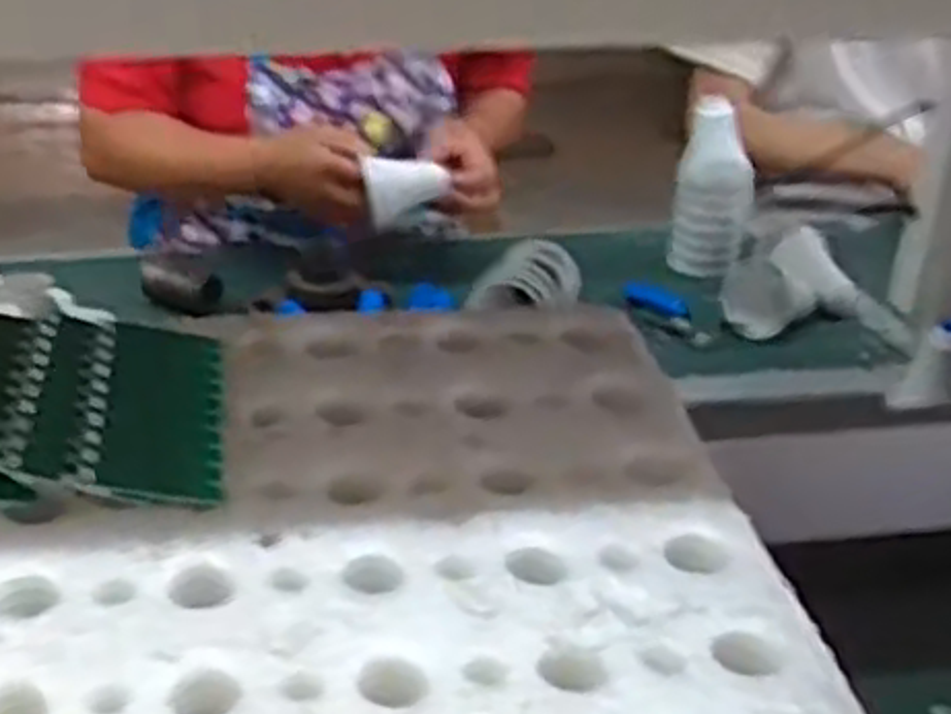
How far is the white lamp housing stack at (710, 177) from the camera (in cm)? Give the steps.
Endpoints: (726, 98), (703, 281)
True size: about 17.4 cm
Size in pixels = sqrt((726 - 703)^2 + (281 - 98)^2) = 184 px
Focal length: about 1260 px
Distance from the camera = focal length * true size / size in pixels = 1260 * 17.4 / 184 = 119.2 cm
